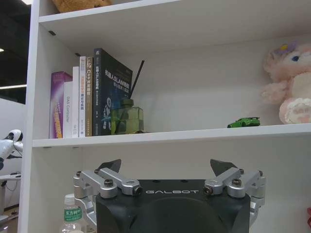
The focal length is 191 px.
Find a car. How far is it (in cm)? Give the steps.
Position in the image: (244, 121)
Edge pixels: (230, 123), (259, 121)
Size in pixels = sqrt((259 - 230)^2 + (123 - 121)^2) = 29 px
Real size ≈ 6.7 cm
Distance from the camera = focal length * real size / size in pixels = 191 * 6.7 / 29 = 44.1 cm
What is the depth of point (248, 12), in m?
0.520
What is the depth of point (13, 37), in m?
3.922
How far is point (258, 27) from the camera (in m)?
0.585
